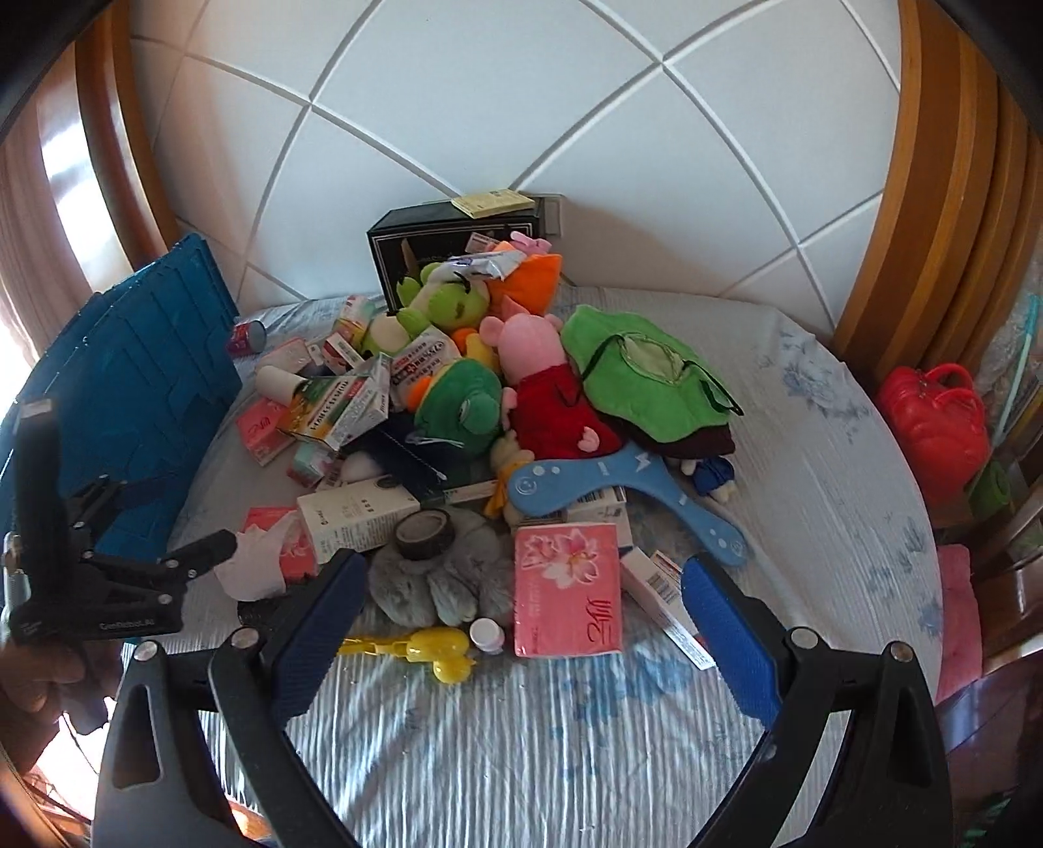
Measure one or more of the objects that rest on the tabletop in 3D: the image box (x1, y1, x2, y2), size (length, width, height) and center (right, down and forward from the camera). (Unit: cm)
- gray plush toy: [368, 507, 514, 629]; [12.8, 10.3, 7.0]; [-7.1, 13.9, 34.9] cm

